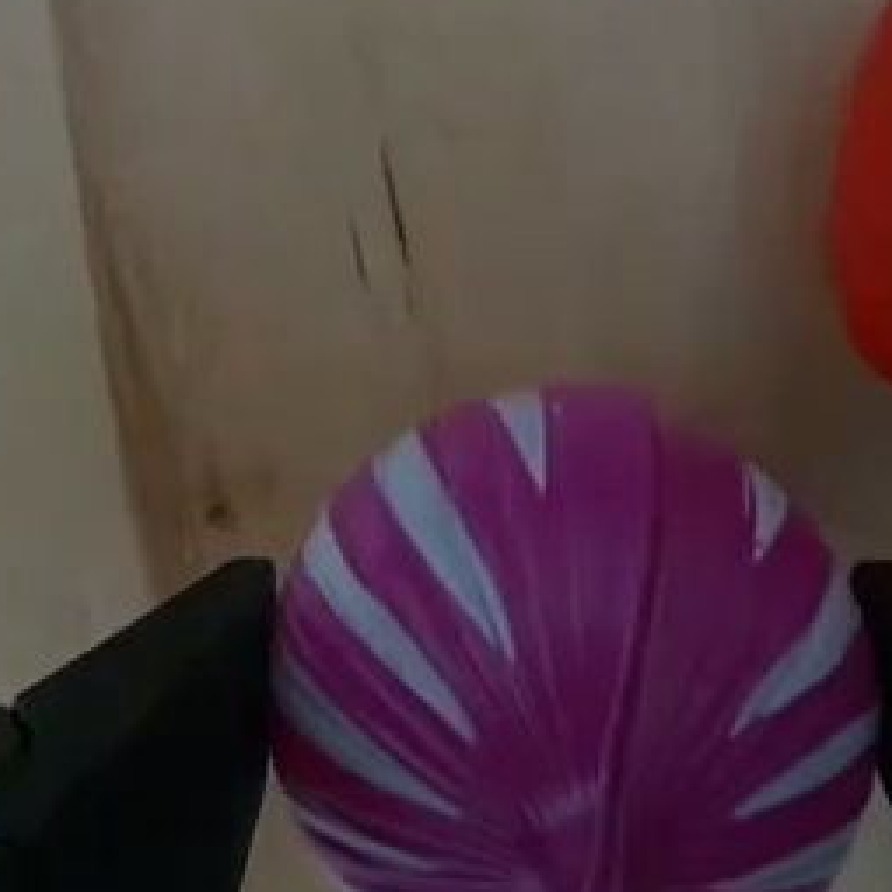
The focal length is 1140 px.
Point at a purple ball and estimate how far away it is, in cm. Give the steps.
Location: (575, 669)
Endpoints: (305, 544), (841, 862)
Size in the image = sqrt((841 - 305)^2 + (862 - 544)^2) = 623 px
Actual size: about 5.1 cm
Distance = focal length * actual size / size in the image = 1140 * 5.1 / 623 = 9.3 cm
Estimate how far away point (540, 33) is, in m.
0.110
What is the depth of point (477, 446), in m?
0.095
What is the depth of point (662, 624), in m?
0.087
